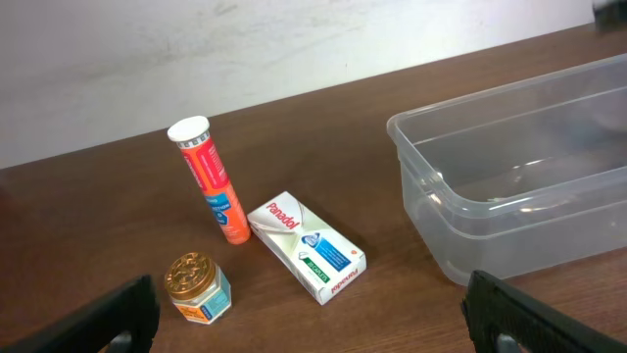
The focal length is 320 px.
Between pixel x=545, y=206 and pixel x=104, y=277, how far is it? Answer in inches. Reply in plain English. Around 15.6 in, point to point.
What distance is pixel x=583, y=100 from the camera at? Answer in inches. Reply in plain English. 12.5 in from the camera.
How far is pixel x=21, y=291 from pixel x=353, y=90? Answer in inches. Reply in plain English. Estimated: 20.8 in.
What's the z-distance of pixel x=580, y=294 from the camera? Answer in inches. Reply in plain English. The depth is 9.1 in.
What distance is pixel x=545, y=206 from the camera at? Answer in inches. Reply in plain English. It's about 7.9 in away.
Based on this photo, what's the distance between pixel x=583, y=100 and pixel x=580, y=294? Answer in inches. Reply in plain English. About 7.9 in, straight-line.
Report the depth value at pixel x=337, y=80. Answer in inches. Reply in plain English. Looks like 24.6 in.
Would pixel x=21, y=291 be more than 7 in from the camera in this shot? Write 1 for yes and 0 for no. 1
